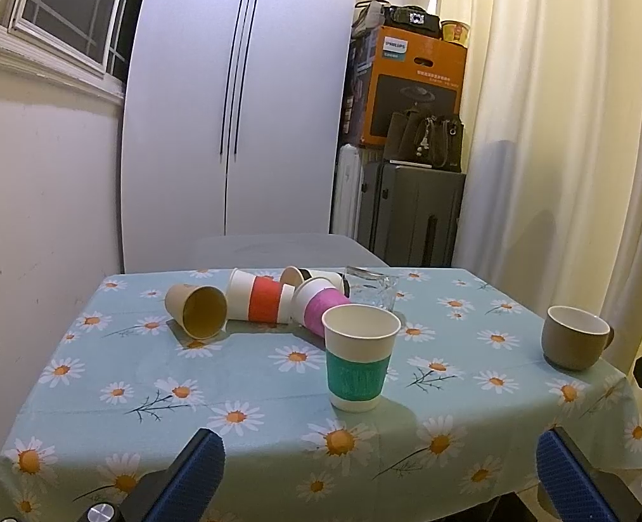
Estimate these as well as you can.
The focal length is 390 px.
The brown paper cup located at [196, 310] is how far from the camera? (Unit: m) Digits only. 0.501
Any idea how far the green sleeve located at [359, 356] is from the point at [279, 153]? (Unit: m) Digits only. 1.530
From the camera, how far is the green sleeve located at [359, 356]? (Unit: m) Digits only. 0.340
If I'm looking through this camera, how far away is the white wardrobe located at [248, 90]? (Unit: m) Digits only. 1.622
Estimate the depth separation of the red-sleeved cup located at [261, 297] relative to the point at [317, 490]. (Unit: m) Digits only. 0.206
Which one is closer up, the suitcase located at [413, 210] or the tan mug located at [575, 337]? tan mug
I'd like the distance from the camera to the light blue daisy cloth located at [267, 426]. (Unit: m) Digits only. 0.339
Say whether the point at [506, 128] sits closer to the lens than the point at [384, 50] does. yes
